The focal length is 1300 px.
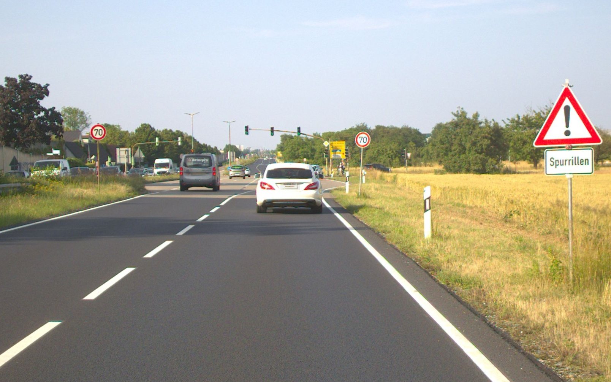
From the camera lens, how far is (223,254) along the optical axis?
814 inches

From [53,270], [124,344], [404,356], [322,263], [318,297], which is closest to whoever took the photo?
[404,356]

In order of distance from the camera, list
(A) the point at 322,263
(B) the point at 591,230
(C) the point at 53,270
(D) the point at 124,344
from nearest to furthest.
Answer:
(D) the point at 124,344 < (C) the point at 53,270 < (A) the point at 322,263 < (B) the point at 591,230

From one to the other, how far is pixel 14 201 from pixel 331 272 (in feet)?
61.3

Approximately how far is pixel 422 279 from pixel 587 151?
8.71 ft

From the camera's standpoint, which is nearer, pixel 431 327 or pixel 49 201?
pixel 431 327

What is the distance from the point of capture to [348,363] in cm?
979

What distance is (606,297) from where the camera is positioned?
15.1m

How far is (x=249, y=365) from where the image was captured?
9652mm

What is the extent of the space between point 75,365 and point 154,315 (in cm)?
310

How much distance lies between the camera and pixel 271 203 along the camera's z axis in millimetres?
35829

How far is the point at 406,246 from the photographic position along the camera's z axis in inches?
912

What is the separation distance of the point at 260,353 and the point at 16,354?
190 cm

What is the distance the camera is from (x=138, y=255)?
66.5ft

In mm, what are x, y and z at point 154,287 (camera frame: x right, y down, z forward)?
(-1794, 1135, 15478)

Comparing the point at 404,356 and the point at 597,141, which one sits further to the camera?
the point at 597,141

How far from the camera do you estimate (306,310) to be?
13236 millimetres

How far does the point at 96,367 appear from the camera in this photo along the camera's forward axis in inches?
376

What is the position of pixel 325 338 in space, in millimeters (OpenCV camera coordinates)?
(170, 1250, 11171)

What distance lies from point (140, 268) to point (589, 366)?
9.21m

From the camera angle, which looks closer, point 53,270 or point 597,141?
point 597,141

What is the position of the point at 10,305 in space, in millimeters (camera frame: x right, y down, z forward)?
(-3043, 1178, 13448)

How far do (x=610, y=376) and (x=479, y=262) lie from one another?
33.0 feet
